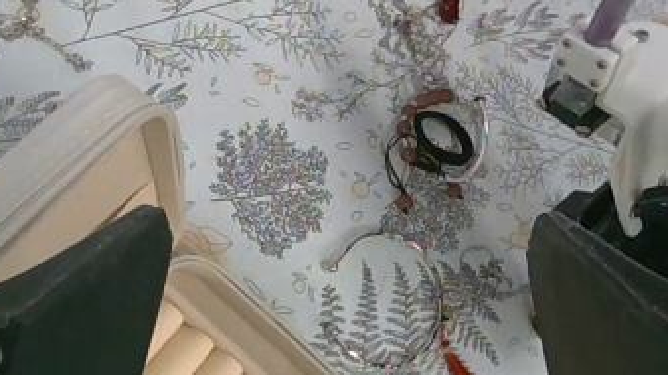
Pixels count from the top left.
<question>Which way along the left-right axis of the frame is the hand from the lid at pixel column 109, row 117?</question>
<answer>right</answer>
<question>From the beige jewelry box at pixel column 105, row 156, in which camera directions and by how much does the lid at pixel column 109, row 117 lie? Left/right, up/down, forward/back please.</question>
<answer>0.0 cm to the right, 1.1 cm up and 0.3 cm forward</answer>
